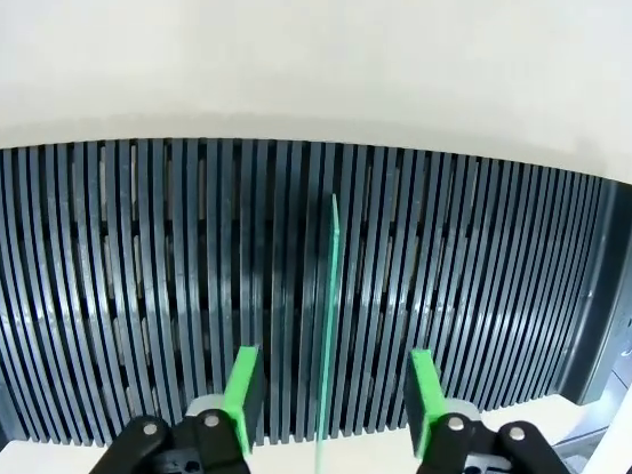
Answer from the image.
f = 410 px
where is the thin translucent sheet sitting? in the dark slotted rack
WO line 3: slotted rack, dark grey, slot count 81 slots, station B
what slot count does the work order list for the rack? 81 slots
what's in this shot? A wrist camera view of two gripper fingers with green pads in front of a dark slotted rack on a pale surface, with a thin greenish sheet standing upright in it.
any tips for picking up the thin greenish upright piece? Close slowly and grip it lightly by its flat faces, since it looks thin and may be brittle.
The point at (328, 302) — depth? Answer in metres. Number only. 0.206
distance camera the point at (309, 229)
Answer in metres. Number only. 0.198
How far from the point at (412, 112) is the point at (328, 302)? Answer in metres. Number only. 0.114
